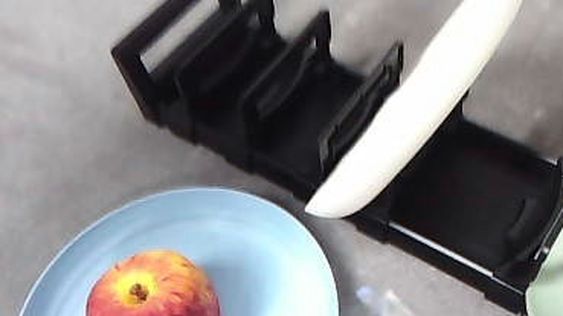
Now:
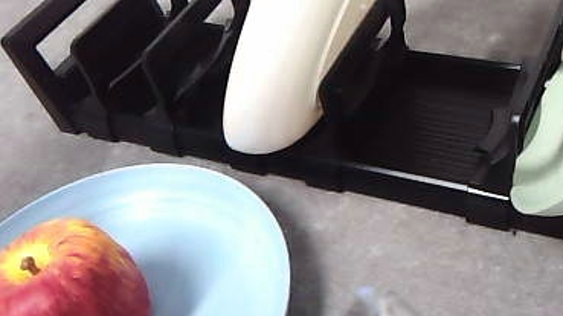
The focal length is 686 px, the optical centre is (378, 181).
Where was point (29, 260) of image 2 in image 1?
[137, 287]
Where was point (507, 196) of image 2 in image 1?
[523, 292]
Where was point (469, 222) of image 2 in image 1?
[486, 297]
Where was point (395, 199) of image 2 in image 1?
[429, 261]
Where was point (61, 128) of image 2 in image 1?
[147, 119]
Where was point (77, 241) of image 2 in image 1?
[177, 281]
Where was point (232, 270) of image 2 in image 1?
[287, 299]
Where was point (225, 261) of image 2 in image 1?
[281, 289]
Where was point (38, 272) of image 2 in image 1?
[145, 300]
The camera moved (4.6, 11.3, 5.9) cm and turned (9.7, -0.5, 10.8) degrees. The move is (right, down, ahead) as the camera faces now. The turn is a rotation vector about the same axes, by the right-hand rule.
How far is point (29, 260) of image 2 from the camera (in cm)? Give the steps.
Same point in image 1: (137, 287)
Lens distortion: small
With the camera's turn undone = (137, 287) rotated by (-9.7, 0.5, -10.8) degrees = (169, 455)
Disparity in y = 455 - 260 = 195 px
Pixels from centre = 455 - 181 = 274 px
Depth = (focal length * move down - pixels from centre * move ahead) / disparity = (686 * 11.3 - 274 * 5.9) / 195 = (7751.8 - 1616.6) / 195 = 6135.2 / 195 = 31.5 cm
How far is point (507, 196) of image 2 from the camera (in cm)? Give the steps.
Same point in image 1: (523, 292)
Lens distortion: small
With the camera's turn undone = (523, 292) rotated by (-9.7, 0.5, -10.8) degrees = (565, 384)
Disparity in y = 384 - 196 = 188 px
Pixels from centre = 384 - 181 = 203 px
Depth = (focal length * move down - pixels from centre * move ahead) / disparity = (686 * 11.3 - 203 * 5.9) / 188 = (7751.8 - 1197.7) / 188 = 6554.1 / 188 = 34.9 cm
